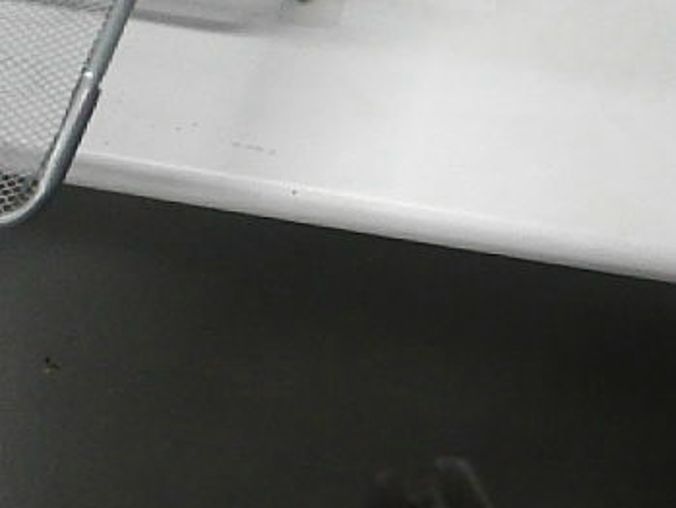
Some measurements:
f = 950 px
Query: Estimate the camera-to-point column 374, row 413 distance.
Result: 116.0 cm
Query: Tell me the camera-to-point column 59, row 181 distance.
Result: 31.7 cm
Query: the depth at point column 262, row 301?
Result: 124.3 cm
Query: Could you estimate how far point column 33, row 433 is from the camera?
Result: 119.3 cm
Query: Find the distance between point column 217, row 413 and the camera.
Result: 118.1 cm
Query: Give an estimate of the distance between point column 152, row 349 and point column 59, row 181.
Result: 93.5 cm
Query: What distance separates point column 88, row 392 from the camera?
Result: 121.1 cm
